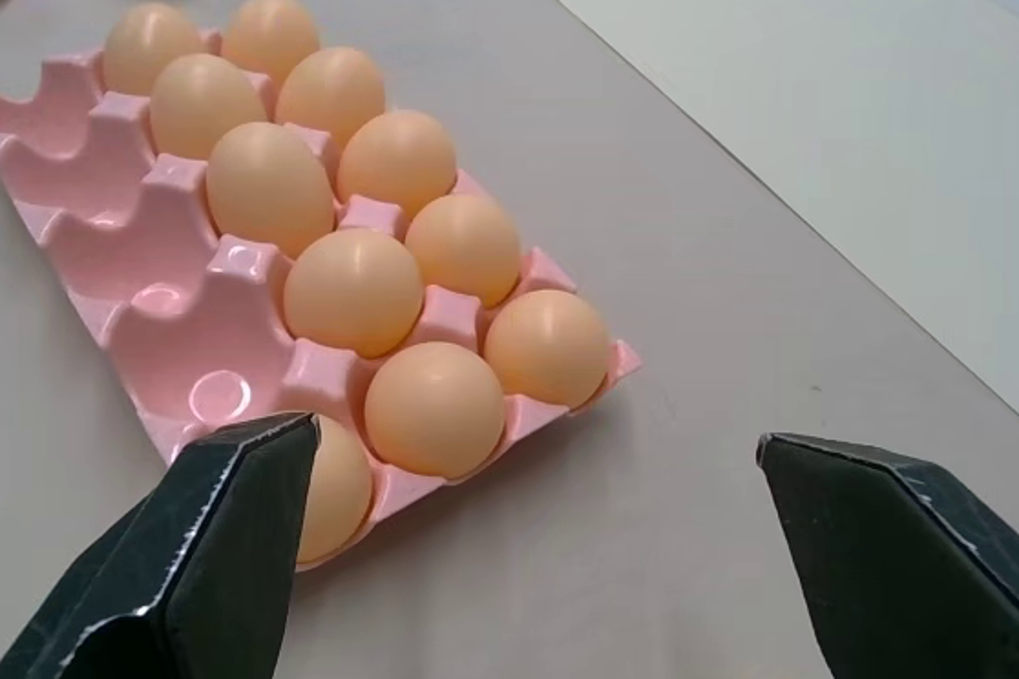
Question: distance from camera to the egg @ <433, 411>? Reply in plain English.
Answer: Seen from the camera, the egg @ <433, 411> lies at a depth of 0.193 m.

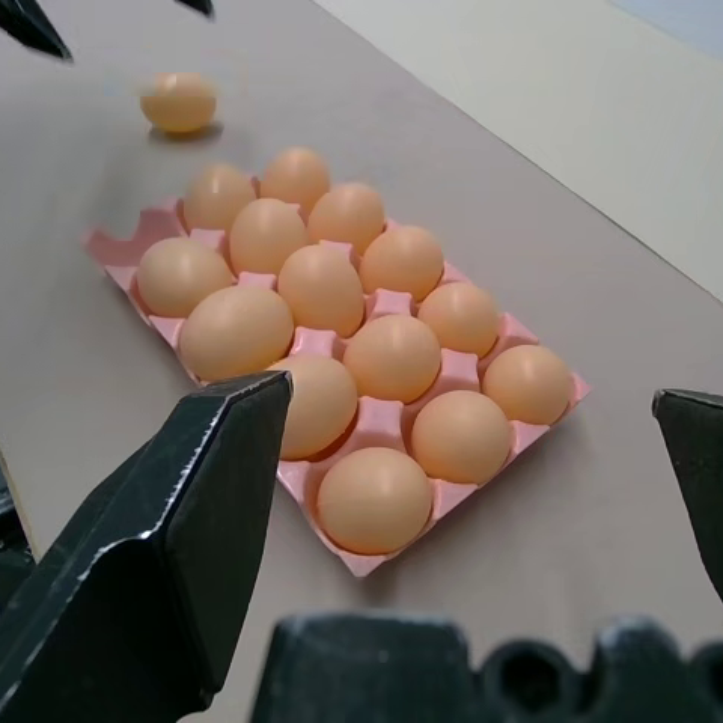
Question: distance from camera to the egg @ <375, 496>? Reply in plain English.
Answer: Seen from the camera, the egg @ <375, 496> lies at a depth of 0.210 m.

